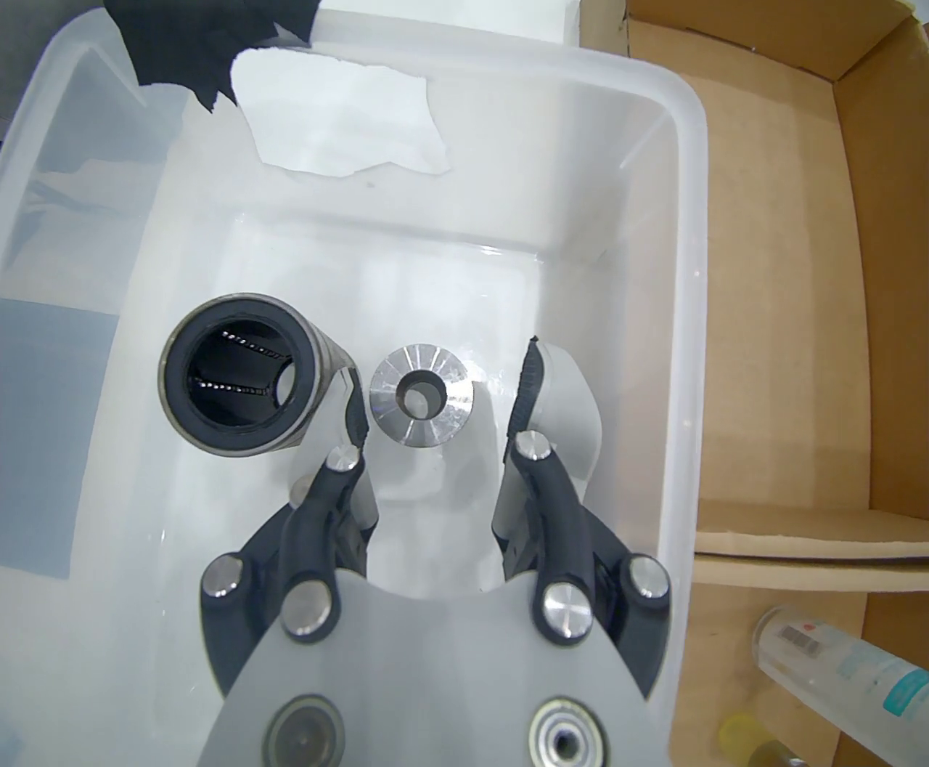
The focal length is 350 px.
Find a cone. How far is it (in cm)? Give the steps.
Location: (447, 420)
Opposite edges: (421, 343), (421, 448)
Size in the image = 448 - 343 = 105 px
Real size ~ 3.8 cm
Depth = focal length * real size / size in the image = 350 * 3.8 / 105 = 12.7 cm
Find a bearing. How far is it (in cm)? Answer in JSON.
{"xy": [239, 373], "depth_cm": 13.2}
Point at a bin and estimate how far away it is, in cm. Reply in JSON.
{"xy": [685, 240], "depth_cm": 9.2}
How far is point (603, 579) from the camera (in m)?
0.071
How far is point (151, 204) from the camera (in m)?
0.157
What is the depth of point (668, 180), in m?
0.098
